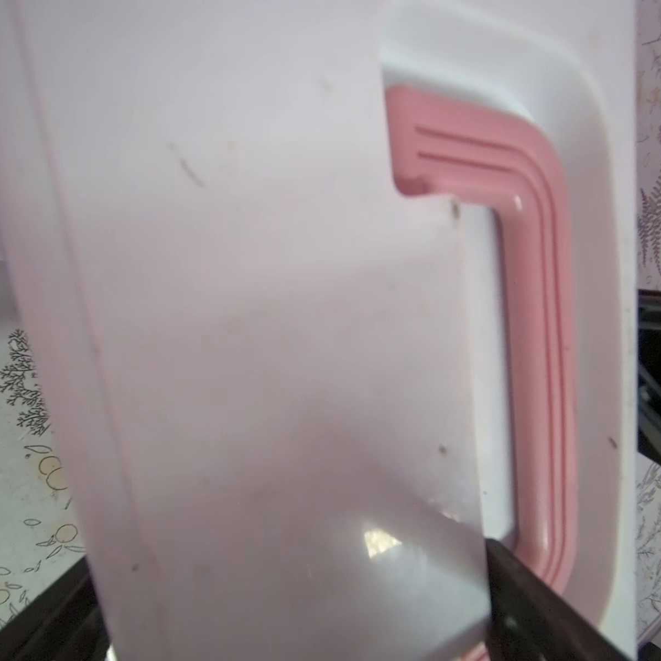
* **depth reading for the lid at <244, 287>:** 5.9 centimetres
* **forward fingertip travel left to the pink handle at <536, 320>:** 1.9 centimetres
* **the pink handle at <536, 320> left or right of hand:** right
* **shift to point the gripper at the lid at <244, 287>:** left by 0.8 centimetres, up by 6.9 centimetres
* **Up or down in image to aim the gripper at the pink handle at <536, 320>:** up
